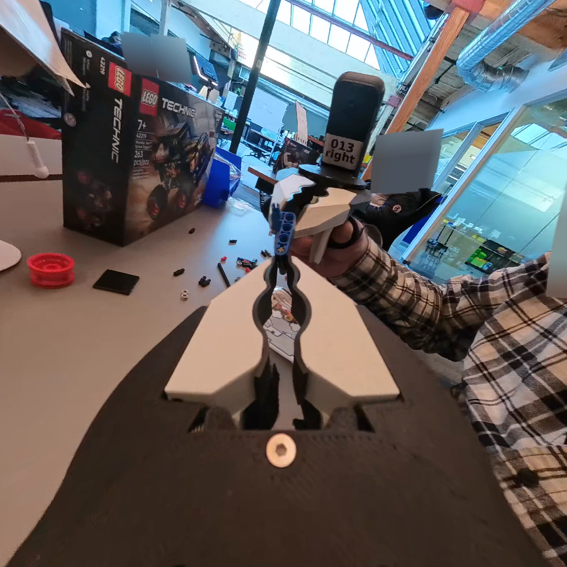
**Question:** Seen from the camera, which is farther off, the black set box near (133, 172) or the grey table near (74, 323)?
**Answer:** the black set box

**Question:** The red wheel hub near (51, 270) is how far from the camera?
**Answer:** 8 in

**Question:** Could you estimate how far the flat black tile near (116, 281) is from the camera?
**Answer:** 10 in

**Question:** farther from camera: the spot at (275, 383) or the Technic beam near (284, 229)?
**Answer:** the spot at (275, 383)

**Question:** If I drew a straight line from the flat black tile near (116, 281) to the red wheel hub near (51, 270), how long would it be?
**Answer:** 2 in

